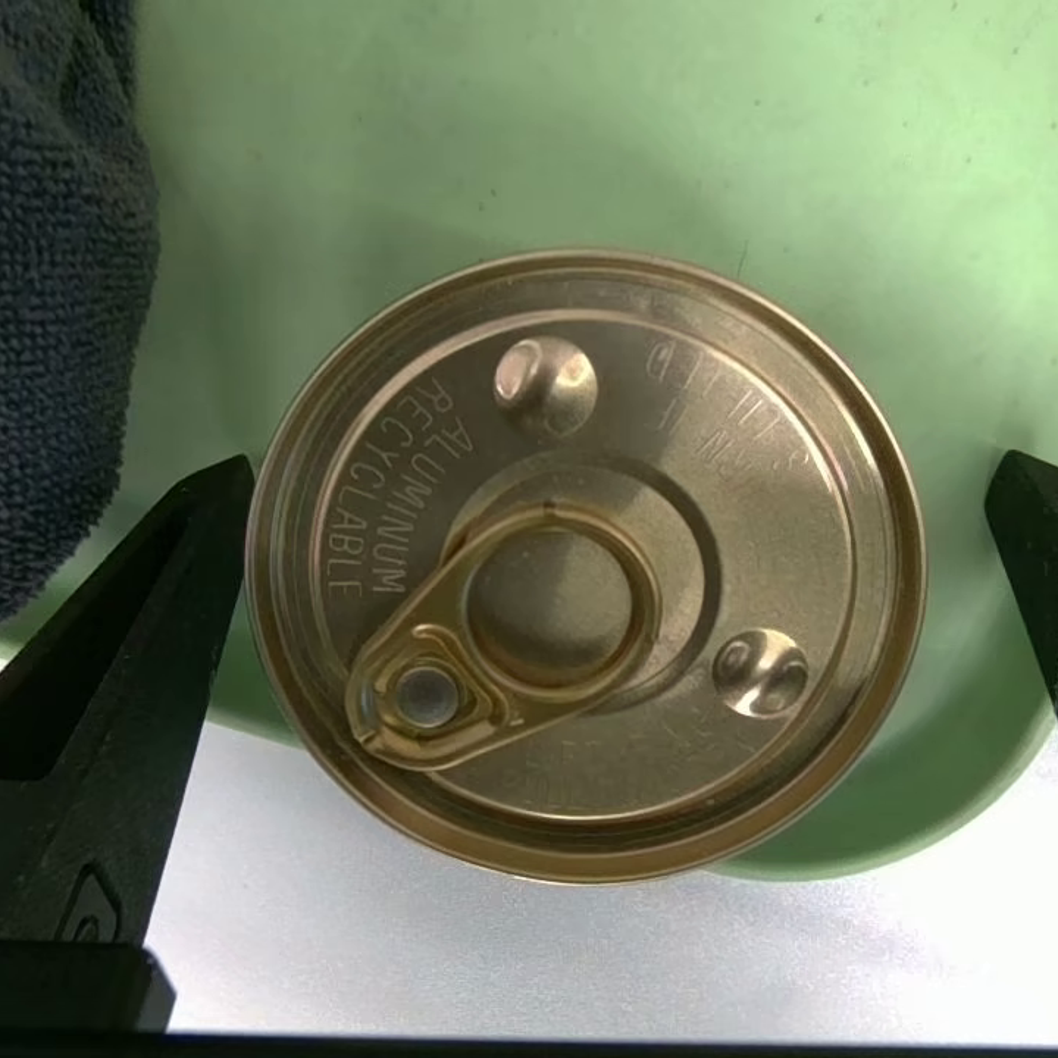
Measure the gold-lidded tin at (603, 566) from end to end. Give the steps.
Actual size: about 7.5 cm
Opposite edges: (249, 566), (925, 566)
Apparent size = 925 - 249 = 676 px
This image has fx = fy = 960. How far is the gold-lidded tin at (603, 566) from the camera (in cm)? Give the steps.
Depth = focal length * actual size / apparent size = 960 * 7.5 / 676 = 10.7 cm
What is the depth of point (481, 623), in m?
0.105
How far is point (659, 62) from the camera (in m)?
0.117
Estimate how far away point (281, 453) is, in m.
0.103
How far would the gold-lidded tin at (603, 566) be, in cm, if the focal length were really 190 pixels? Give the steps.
Depth = focal length * actual size / apparent size = 190 * 7.5 / 676 = 2.1 cm
